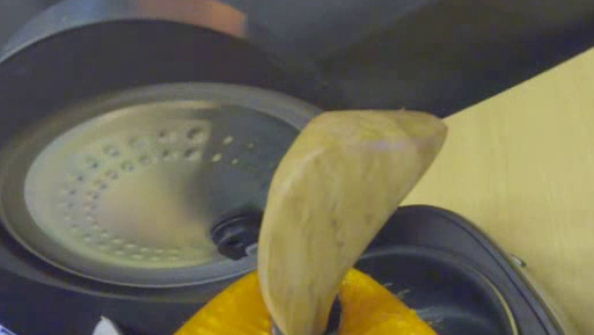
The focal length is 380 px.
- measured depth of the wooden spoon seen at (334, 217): 3.6 inches
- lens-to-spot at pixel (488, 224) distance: 14.6 inches
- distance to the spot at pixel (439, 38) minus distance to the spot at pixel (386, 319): 12.2 inches
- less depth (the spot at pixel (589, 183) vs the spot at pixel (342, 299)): The spot at pixel (342, 299)
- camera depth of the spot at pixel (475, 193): 16.3 inches
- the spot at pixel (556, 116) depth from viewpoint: 14.9 inches
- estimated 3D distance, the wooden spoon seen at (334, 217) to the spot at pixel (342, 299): 1.9 inches
